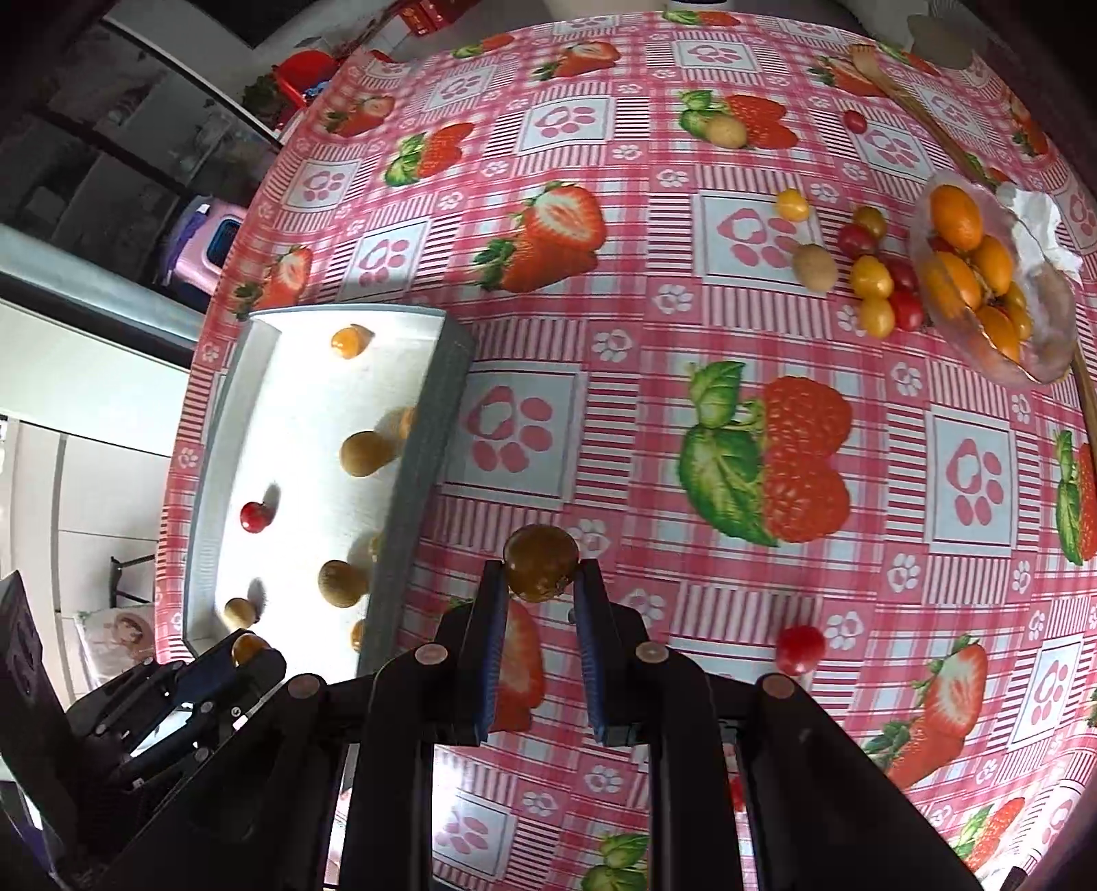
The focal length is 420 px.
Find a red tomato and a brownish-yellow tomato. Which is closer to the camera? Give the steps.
Red tomato: at (800, 649), depth ~ 13.7 cm
Brownish-yellow tomato: at (539, 560), depth ~ 11.6 cm
Comparison: 11.6 < 13.7
Closer: brownish-yellow tomato
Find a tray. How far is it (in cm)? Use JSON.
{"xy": [439, 412], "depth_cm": 21.0}
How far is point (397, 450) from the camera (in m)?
0.23
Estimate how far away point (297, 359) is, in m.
0.28
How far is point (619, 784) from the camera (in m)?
0.16
